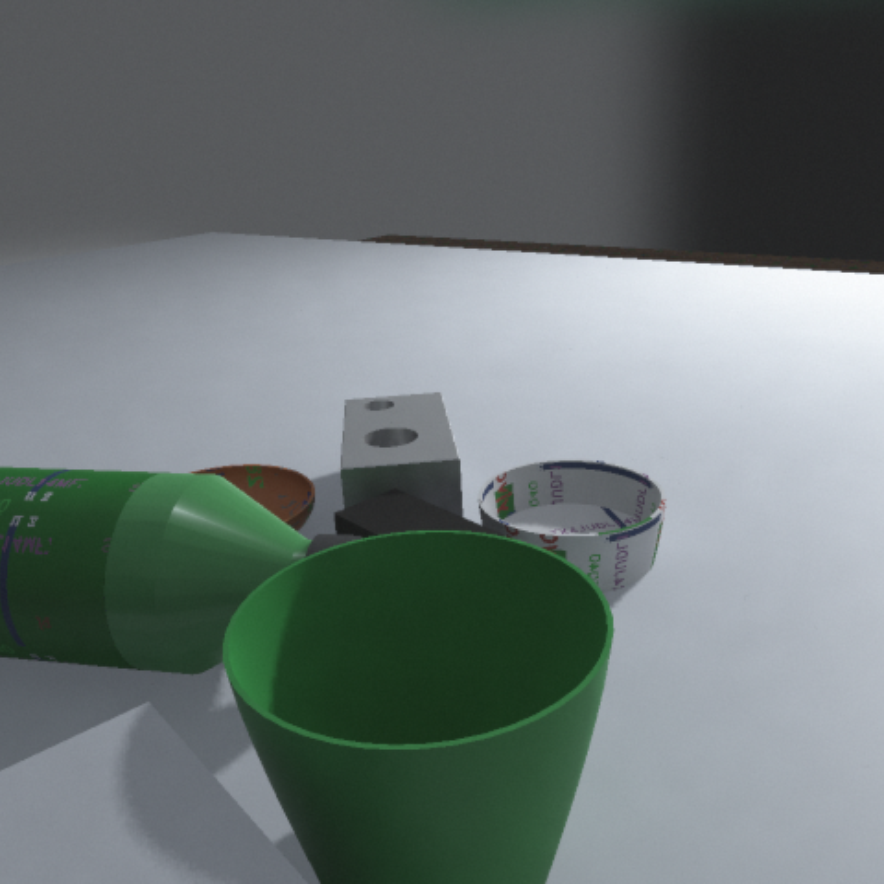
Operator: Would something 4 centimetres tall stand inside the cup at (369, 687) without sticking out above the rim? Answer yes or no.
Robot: yes
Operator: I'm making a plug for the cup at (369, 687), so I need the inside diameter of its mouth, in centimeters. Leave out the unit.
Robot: 8
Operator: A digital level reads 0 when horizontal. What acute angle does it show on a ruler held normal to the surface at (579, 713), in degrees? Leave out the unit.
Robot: 8
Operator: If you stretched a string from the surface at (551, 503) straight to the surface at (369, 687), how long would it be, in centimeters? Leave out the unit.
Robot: 17
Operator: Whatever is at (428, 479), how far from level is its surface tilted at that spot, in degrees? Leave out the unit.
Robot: 90
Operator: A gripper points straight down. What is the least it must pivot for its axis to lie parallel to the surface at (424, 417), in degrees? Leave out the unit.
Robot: 90
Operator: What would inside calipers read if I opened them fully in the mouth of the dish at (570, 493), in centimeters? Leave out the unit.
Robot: 7
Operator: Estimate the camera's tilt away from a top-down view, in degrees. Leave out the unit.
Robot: 69
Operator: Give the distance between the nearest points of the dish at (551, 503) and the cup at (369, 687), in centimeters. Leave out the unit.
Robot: 9
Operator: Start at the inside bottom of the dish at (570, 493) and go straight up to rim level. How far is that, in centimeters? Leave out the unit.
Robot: 2
